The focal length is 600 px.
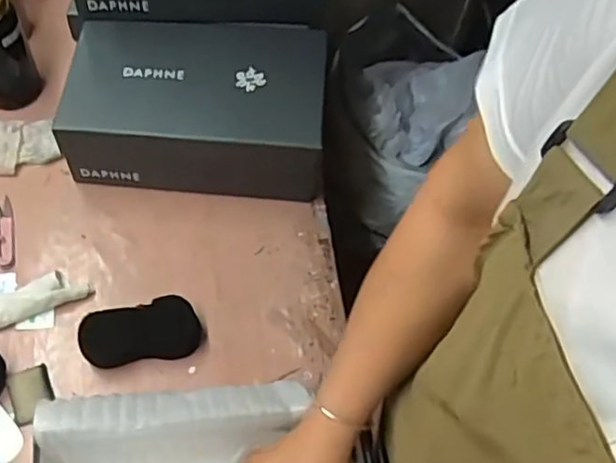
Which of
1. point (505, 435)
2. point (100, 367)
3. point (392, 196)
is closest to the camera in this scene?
point (505, 435)

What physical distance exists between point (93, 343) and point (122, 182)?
22.2 centimetres

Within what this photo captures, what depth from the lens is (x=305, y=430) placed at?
48.8 cm

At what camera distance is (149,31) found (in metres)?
0.750

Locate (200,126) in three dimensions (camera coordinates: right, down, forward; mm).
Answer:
(-122, -112, 679)

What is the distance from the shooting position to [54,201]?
0.736 metres

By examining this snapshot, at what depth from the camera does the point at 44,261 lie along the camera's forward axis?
0.670m

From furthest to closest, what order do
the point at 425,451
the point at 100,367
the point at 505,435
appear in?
the point at 100,367 → the point at 425,451 → the point at 505,435

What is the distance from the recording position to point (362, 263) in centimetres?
107.3

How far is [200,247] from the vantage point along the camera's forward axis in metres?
0.713

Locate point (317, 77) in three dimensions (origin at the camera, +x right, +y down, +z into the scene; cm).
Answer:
(0.3, -16.5, 71.9)

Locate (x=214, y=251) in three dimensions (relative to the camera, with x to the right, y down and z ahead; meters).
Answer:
(-0.112, 0.025, 0.707)

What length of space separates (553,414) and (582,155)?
10.8 centimetres

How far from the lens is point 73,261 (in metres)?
0.685

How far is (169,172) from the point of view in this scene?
71.3cm

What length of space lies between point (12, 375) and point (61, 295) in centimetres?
10.3

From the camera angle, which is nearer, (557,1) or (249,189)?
(557,1)

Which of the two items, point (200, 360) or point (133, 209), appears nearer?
point (200, 360)

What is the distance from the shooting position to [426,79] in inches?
37.37

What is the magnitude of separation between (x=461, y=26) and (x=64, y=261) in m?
0.778

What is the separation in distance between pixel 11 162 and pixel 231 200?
0.278 m

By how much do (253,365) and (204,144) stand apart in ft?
0.812
